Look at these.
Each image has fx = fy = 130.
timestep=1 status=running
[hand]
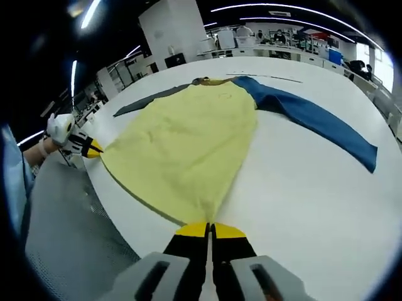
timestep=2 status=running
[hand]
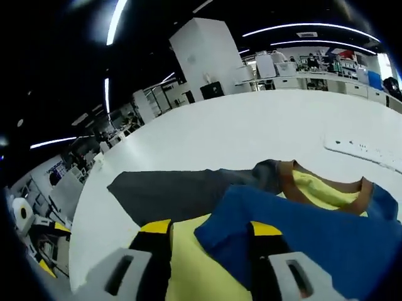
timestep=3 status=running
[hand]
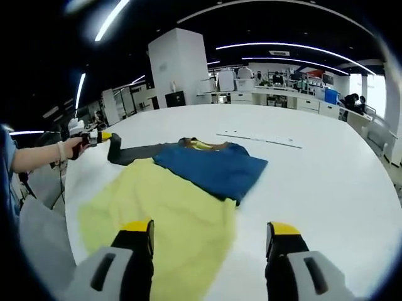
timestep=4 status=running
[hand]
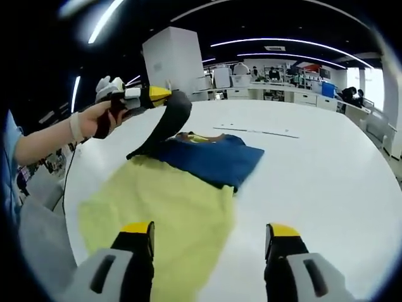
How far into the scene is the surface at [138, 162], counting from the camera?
14.0 inches or so.
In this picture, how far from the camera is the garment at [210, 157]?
Its depth is about 11.4 inches.
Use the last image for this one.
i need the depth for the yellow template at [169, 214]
I'd estimate 7.3 inches.
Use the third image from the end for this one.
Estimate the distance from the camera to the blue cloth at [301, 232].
Its depth is about 3.3 inches.
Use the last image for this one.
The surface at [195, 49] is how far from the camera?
Its depth is about 99.2 inches.
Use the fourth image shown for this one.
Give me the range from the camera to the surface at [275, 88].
The depth is 71.2 inches.
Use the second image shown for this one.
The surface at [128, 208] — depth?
8.2 inches or so.
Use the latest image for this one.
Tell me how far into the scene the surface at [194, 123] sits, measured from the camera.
I'd estimate 22.7 inches.
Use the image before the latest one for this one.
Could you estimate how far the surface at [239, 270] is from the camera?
Looks like 4.6 inches.
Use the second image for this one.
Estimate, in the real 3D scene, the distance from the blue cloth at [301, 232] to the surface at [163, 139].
Somewhere around 19.8 inches.
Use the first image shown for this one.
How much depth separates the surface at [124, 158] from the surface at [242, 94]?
Approximately 1.9 inches.
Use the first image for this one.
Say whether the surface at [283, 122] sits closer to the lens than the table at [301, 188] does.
No.
